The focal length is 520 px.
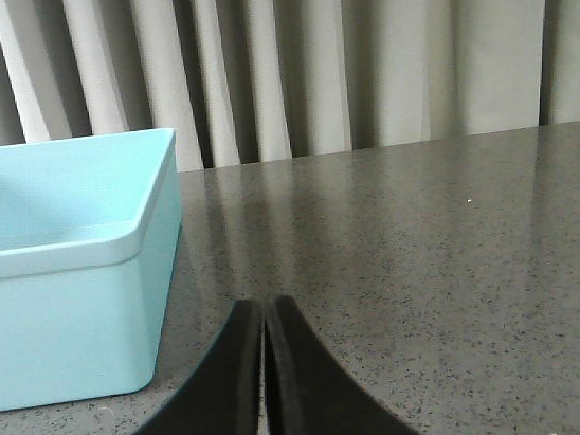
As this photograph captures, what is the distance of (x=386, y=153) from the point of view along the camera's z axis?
2.414ft

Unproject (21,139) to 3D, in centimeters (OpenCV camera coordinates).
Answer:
(-40.3, -11.8, 76.9)

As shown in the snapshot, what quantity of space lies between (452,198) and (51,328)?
416 millimetres

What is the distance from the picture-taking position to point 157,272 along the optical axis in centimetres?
35.3

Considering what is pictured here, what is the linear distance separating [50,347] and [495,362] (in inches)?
9.90

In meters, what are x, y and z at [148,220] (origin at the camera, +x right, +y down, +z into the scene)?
(-0.086, 0.002, 0.314)

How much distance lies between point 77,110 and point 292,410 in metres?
0.777

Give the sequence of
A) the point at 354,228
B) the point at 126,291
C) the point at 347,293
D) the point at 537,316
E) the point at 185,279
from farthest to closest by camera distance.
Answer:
1. the point at 354,228
2. the point at 185,279
3. the point at 347,293
4. the point at 537,316
5. the point at 126,291

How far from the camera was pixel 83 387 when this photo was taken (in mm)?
297

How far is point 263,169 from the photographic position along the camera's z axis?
0.726 meters

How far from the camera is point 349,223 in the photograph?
51.9cm

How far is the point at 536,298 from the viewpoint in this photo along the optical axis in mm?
367

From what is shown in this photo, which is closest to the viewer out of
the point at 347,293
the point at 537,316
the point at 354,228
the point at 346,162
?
the point at 537,316

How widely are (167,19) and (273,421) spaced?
0.691 meters

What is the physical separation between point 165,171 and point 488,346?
0.269m

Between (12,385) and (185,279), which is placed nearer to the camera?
(12,385)

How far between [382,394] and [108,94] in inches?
23.13

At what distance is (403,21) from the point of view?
0.724 meters

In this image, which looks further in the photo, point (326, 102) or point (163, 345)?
point (326, 102)

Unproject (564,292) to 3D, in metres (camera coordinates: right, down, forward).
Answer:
(0.191, 0.052, 0.372)

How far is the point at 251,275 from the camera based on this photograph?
17.15 inches

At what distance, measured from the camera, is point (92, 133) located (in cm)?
77.7

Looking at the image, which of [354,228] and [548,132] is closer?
[354,228]
